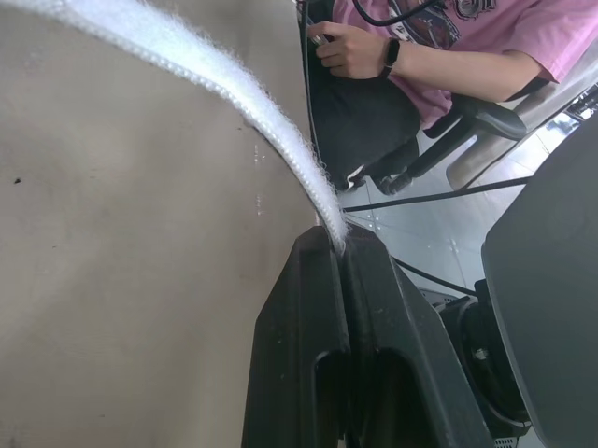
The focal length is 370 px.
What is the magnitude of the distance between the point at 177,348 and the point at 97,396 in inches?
0.83

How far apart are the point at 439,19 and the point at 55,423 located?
913mm

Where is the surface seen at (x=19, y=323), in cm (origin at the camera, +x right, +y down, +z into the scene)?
(-6.4, 2.4, 8.2)

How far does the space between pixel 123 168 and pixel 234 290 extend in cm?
5.3

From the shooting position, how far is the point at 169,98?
0.471 ft

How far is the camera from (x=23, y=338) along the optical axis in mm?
81

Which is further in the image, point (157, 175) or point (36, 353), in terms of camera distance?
point (157, 175)

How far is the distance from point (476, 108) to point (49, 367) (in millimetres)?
868

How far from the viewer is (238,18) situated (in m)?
0.203

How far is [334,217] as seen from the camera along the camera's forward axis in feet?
0.255

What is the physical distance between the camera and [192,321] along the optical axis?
10.5cm

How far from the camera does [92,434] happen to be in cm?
8.0

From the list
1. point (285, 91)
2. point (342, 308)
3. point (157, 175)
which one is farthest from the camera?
point (285, 91)

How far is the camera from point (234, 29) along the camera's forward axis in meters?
0.195

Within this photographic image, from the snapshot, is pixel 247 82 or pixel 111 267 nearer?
pixel 247 82

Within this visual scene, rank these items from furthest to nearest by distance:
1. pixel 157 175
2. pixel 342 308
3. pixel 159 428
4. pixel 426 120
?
pixel 426 120 → pixel 157 175 → pixel 159 428 → pixel 342 308

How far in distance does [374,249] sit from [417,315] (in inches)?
0.64

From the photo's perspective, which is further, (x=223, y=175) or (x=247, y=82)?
(x=223, y=175)

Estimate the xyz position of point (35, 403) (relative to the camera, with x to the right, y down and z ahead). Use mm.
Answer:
(-57, 40, 77)

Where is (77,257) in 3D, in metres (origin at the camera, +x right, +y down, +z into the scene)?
(-0.060, 0.010, 0.096)

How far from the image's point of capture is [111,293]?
9.7 cm

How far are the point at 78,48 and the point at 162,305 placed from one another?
3.92 inches

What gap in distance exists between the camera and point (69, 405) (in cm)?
8.0
